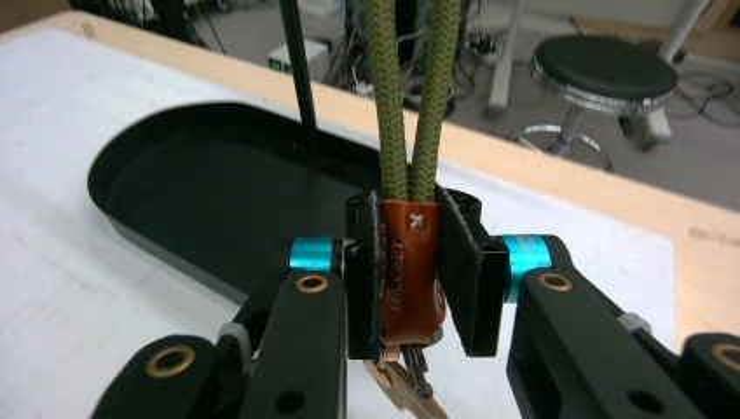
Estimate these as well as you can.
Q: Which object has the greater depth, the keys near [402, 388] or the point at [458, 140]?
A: The point at [458, 140].
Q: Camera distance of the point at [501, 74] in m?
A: 1.619 meters.
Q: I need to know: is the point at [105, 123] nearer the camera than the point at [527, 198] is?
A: No.
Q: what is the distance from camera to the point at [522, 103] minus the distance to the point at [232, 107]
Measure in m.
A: 1.214 meters.
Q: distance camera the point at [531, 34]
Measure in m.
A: 2.043 meters.
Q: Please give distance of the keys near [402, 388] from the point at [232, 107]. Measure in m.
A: 0.315 meters.
